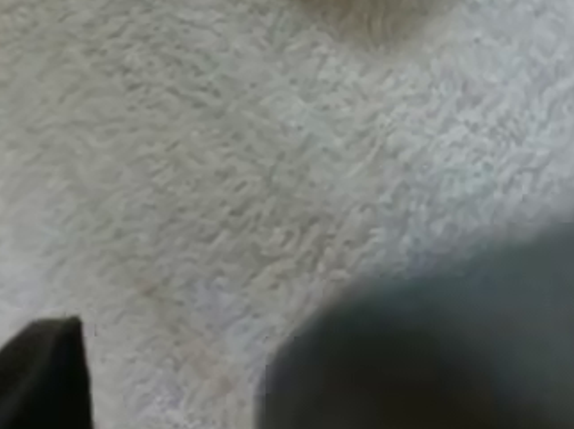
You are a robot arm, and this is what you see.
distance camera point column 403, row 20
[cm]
30.7 cm
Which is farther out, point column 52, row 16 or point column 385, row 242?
point column 52, row 16
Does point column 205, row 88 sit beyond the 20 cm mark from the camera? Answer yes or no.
yes
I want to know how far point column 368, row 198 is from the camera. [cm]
29.8 cm
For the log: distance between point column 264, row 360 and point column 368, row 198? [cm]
5.3 cm
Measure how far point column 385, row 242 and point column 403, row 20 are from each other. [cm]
6.5 cm
